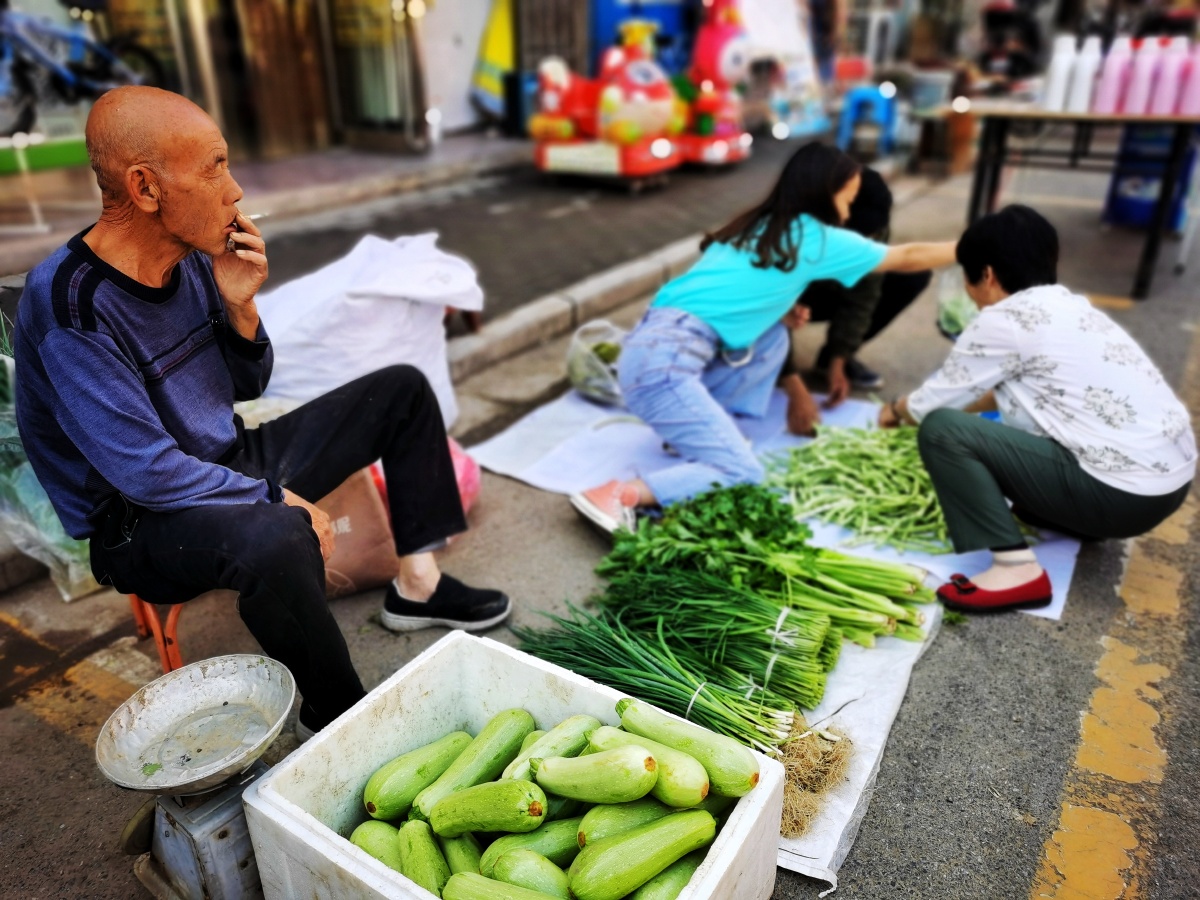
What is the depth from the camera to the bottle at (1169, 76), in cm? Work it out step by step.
Opposite edges: (1179, 36), (1161, 115)
Real span across the view: about 32.6 cm
Apparent span = sqrt((1179 - 1161)^2 + (115 - 36)^2) = 81 px
Focal length: about 940 px
Distance = focal length * real span / apparent span = 940 * 32.6 / 81 = 378.3 cm
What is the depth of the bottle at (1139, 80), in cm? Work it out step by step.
Opposite edges: (1151, 36), (1132, 114)
Real span across the view: about 32.1 cm
Apparent span = sqrt((1151 - 1132)^2 + (114 - 36)^2) = 80 px
Distance = focal length * real span / apparent span = 940 * 32.1 / 80 = 377.2 cm
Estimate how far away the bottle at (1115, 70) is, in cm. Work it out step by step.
Opposite edges: (1123, 36), (1102, 114)
Real span across the view: about 32.1 cm
Apparent span = sqrt((1123 - 1102)^2 + (114 - 36)^2) = 81 px
Distance = focal length * real span / apparent span = 940 * 32.1 / 81 = 372.5 cm
